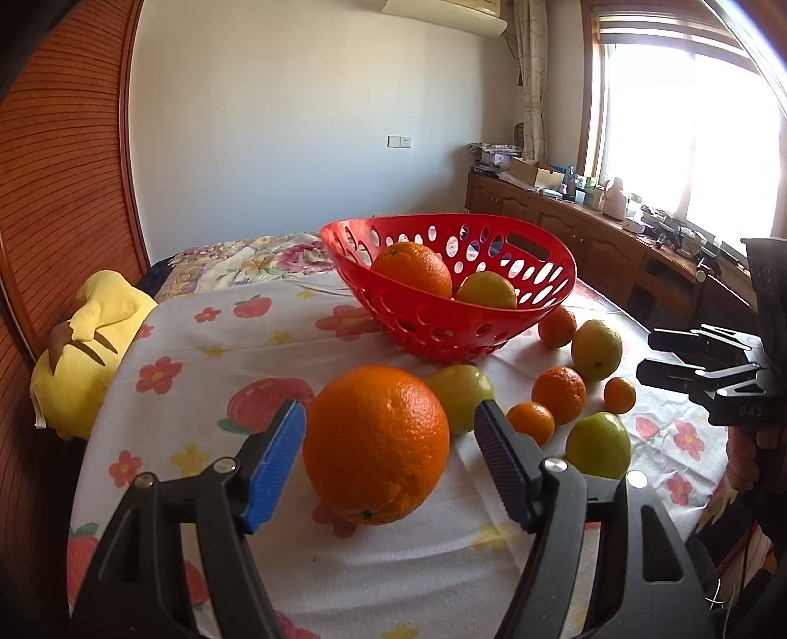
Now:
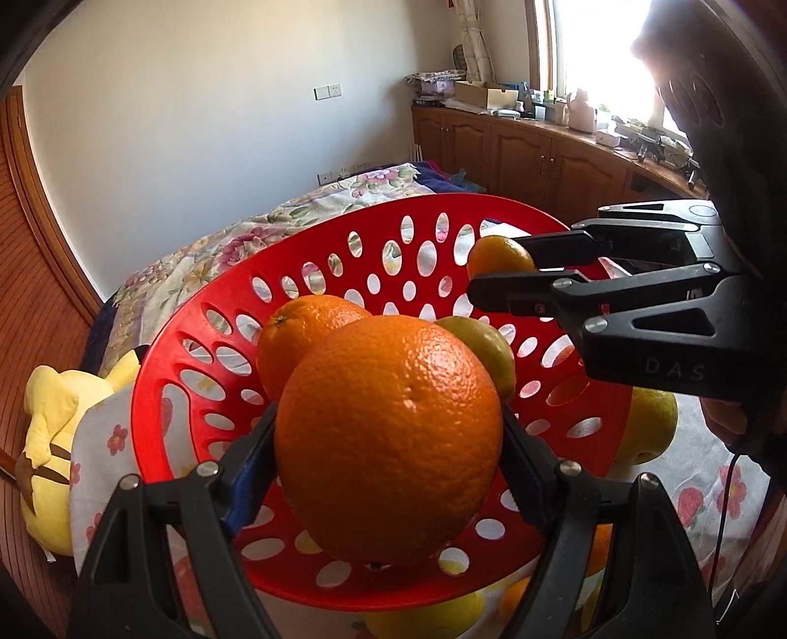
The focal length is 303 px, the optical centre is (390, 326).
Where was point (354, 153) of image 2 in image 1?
[410, 202]
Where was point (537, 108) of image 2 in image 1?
[578, 193]
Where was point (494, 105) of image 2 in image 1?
[540, 184]
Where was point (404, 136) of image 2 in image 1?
[457, 197]
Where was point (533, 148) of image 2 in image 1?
[568, 227]
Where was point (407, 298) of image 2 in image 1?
[457, 271]
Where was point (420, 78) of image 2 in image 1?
[481, 148]
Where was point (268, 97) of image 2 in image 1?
[347, 132]
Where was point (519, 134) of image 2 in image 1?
[558, 214]
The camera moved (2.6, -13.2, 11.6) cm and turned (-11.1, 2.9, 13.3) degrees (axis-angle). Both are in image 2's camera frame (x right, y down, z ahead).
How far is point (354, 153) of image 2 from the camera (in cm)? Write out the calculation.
In image 1: (410, 202)
Lens distortion: too large to triangulate
Depth by eye ≈ 182.1 cm
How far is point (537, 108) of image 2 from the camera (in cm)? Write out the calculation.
In image 1: (578, 193)
Lens distortion: too large to triangulate
Depth by eye ≈ 118.6 cm
